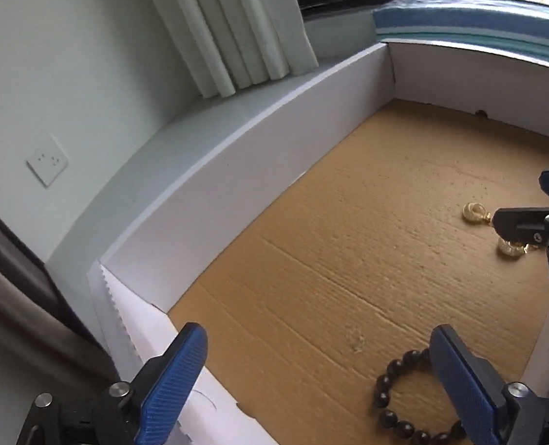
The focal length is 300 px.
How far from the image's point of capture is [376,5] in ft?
1.928

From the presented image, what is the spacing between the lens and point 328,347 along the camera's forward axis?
19.6 centimetres

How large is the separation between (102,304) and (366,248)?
212 mm

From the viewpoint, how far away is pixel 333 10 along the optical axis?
668 mm

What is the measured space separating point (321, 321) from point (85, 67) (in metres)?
0.807

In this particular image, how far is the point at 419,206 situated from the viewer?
249 millimetres

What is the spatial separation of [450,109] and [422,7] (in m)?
0.354

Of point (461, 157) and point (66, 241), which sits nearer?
point (461, 157)

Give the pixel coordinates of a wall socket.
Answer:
[46, 159]

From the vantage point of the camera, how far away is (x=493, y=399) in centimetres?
5.6

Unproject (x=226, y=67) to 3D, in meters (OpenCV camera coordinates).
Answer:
(-0.136, -0.405, 0.707)

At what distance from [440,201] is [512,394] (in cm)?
21.9

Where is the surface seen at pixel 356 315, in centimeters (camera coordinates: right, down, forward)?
(5.9, 6.7, 20.5)

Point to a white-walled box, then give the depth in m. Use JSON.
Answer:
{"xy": [231, 151], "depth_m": 0.275}

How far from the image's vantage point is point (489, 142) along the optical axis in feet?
0.886

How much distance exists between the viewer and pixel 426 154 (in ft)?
0.960

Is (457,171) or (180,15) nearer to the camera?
(457,171)

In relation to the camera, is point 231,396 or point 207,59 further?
point 207,59

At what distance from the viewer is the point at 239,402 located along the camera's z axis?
19.0 cm

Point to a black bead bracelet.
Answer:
(408, 428)
